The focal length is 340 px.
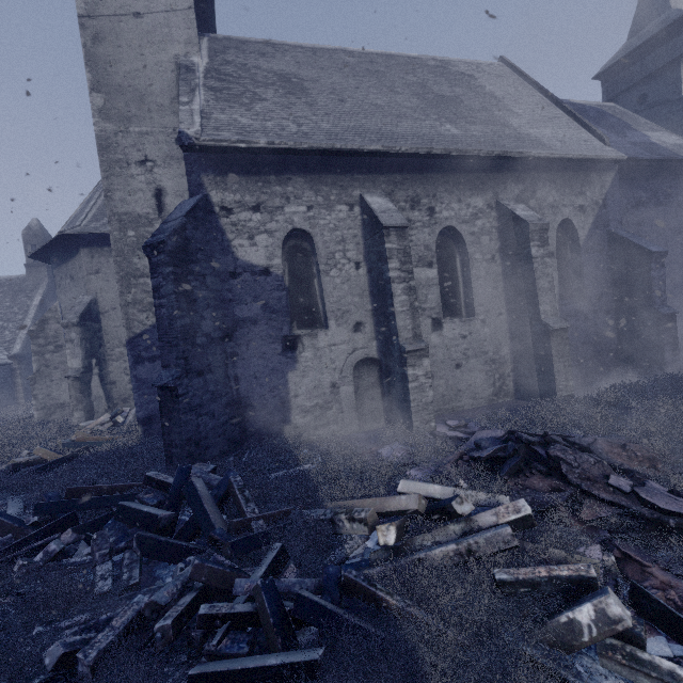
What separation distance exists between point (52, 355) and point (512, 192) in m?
18.5

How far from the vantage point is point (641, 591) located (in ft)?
10.0

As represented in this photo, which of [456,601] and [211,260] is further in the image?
[211,260]

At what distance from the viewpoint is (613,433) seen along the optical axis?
6.40 m

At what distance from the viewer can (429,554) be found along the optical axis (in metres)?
3.64

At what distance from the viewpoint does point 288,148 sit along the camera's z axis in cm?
784

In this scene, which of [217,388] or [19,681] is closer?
[19,681]

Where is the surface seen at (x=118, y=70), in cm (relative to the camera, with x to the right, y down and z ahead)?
(-623, -757, 955)

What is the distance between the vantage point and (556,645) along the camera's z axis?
2.78 meters

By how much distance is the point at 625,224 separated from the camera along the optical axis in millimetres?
12078

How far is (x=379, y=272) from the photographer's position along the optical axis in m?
8.49

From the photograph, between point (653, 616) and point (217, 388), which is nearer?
point (653, 616)

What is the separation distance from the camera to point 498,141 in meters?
10.4

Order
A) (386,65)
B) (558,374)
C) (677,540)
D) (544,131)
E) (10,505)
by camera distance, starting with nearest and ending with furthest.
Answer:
(677,540)
(10,505)
(558,374)
(544,131)
(386,65)

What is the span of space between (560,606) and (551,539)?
1033 millimetres

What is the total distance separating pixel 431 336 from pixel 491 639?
291 inches

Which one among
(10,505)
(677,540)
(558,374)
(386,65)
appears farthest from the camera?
(386,65)

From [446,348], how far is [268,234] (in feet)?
18.8

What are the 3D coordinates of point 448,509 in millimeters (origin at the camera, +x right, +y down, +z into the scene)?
(1255, 1967, 3996)

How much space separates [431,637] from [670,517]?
121 inches

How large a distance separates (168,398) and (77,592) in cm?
343

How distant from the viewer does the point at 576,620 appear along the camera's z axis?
2814 millimetres

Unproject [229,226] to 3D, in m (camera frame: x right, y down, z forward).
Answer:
(-2.64, -2.72, 8.09)
